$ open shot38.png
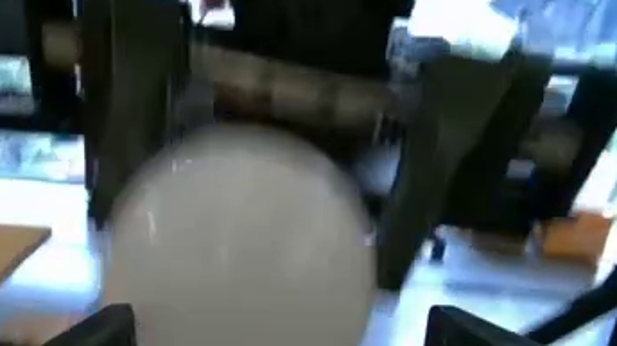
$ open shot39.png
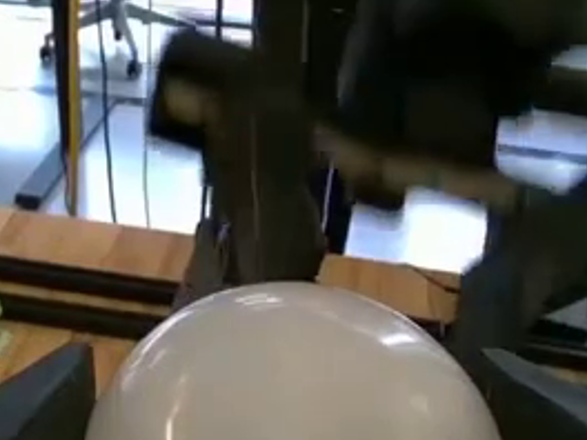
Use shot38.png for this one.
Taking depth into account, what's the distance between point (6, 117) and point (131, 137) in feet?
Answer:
5.9
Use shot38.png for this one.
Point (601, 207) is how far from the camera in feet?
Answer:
10.0
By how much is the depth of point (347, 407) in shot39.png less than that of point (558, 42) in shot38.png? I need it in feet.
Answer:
9.8
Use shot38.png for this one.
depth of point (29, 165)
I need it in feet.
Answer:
10.3
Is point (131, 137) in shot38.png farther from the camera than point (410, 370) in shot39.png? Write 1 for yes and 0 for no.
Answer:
1
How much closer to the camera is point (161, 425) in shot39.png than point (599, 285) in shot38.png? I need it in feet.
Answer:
1.9
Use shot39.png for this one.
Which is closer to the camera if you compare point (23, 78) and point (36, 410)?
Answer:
point (36, 410)
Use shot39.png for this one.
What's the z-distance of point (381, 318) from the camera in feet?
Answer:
0.3
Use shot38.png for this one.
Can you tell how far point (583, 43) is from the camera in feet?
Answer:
10.0
